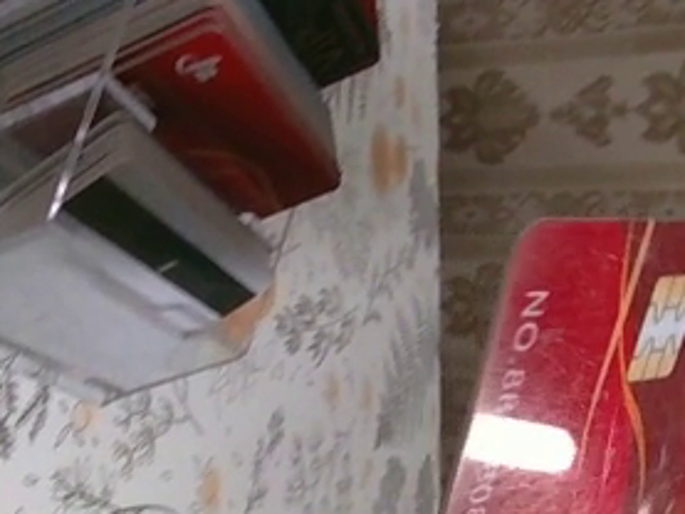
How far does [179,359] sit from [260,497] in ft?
0.523

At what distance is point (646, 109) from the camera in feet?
2.287

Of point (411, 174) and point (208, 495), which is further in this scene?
point (411, 174)

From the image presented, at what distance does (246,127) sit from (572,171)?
0.517 meters

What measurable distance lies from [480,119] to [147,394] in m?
0.479

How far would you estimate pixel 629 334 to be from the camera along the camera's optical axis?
0.098 meters

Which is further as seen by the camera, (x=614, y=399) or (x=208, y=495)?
(x=208, y=495)

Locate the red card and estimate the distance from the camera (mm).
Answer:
(616,446), 103 mm

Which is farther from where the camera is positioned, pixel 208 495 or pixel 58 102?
pixel 208 495

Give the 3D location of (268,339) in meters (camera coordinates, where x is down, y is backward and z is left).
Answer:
(0.035, -0.404, 0.032)

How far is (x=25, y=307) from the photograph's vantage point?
0.210 meters

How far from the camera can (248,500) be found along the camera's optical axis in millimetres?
386

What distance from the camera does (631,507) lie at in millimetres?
108

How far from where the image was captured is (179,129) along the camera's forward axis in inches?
8.91

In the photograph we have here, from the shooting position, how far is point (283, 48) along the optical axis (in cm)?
23.7

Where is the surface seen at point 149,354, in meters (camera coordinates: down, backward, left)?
(0.026, -0.250, 0.051)

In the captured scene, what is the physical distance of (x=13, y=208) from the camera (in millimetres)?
193

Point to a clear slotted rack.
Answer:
[97, 248]

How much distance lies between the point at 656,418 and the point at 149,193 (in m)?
0.136
